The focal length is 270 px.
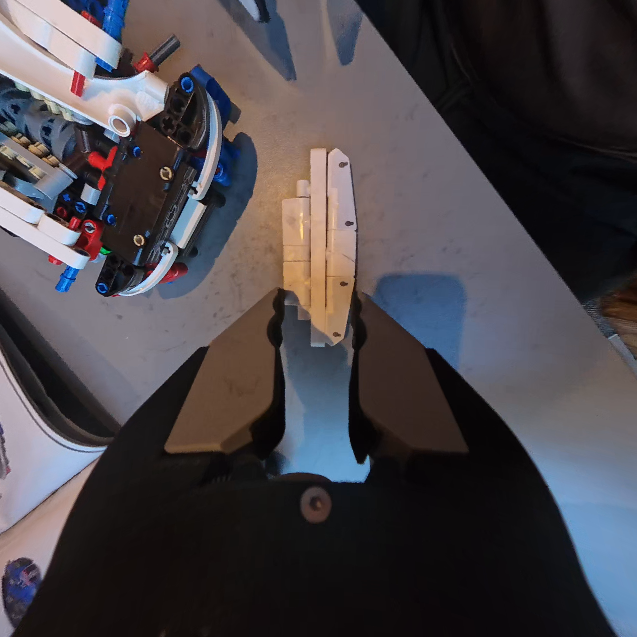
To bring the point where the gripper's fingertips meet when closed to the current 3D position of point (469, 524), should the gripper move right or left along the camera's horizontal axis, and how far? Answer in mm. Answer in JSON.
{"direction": "right", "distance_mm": 27}

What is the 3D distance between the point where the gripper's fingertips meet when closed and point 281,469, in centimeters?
12.9

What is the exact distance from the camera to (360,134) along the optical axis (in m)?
0.135

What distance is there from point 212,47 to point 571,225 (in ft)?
0.934

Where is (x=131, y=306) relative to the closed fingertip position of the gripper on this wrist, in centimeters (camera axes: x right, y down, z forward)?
(-12.0, 0.7, 1.9)

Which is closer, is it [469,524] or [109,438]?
[469,524]

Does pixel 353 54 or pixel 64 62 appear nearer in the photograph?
pixel 64 62

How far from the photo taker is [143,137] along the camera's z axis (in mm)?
110

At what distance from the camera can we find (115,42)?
0.310ft

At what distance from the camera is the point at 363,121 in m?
0.134

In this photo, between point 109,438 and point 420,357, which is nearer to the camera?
point 420,357

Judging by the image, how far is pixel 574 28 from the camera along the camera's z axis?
0.467 ft

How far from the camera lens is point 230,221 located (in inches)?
6.01

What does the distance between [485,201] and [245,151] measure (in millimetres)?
128

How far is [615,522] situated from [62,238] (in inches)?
13.97

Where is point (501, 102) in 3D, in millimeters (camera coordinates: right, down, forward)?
(136, -161, 199)

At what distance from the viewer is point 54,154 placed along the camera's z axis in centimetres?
12.4

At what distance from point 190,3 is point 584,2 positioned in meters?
0.195

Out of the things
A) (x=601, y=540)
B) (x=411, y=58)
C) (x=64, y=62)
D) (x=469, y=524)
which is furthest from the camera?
(x=411, y=58)

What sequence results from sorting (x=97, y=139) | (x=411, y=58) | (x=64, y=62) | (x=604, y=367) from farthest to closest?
(x=411, y=58) > (x=604, y=367) > (x=97, y=139) > (x=64, y=62)

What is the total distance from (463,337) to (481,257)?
0.147 feet

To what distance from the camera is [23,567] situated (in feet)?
0.620

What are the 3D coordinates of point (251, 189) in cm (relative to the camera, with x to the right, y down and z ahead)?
(-3.7, -7.1, 14.7)

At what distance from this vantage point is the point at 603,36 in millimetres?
138

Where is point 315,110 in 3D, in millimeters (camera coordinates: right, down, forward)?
(-2, -105, 135)

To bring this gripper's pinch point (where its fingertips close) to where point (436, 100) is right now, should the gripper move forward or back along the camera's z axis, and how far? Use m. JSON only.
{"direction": "forward", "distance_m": 0.065}

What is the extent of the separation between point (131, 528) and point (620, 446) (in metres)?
0.241
